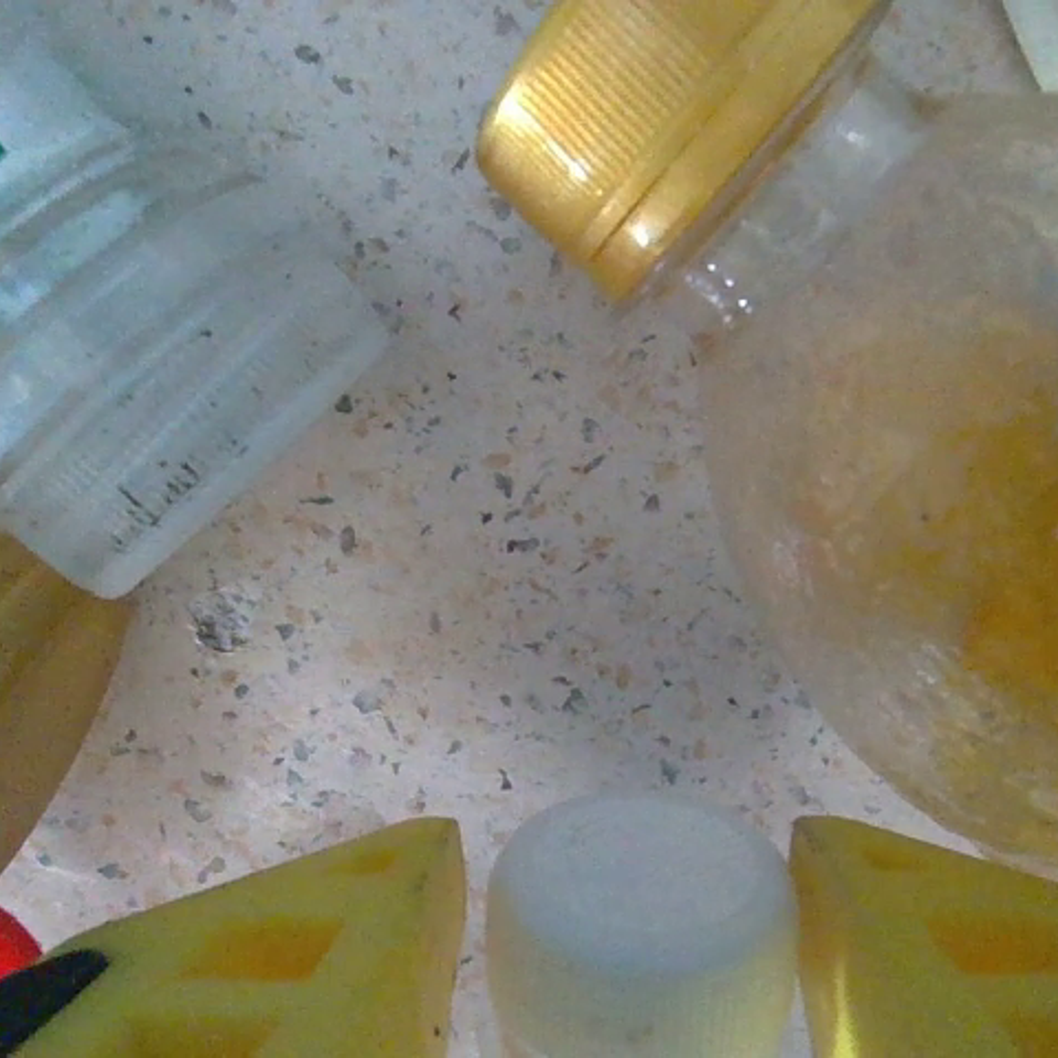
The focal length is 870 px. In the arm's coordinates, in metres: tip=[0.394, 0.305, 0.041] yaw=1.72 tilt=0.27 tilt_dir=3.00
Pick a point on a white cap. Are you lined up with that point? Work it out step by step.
White cap: at (638, 937)
Where the gripper would land: (626, 858)
Gap right in the image ≈ -0.001 m
Gap up in the image ≈ 0.002 m
Image right, in the arm's axes = (cos(yaw), sin(yaw)) = (cos(1.72), sin(1.72)) = (-0.149, 0.989)
Image up, in the arm's axes = (-sin(yaw), cos(yaw)) = (-0.989, -0.149)
Move = gap right × image right + gap up × image up = -0.001 × (-0.149, 0.989) + 0.002 × (-0.989, -0.149) = (-0.002, -0.001) m
Goal = tip + move = (0.394, 0.305) + (-0.002, -0.001) = (0.392, 0.304) m
Distance to move = √((-0.002)² + (-0.001)²) = 0.002 m
Lined up (within 0.02 m)? 0.002 < 0.02, so yes
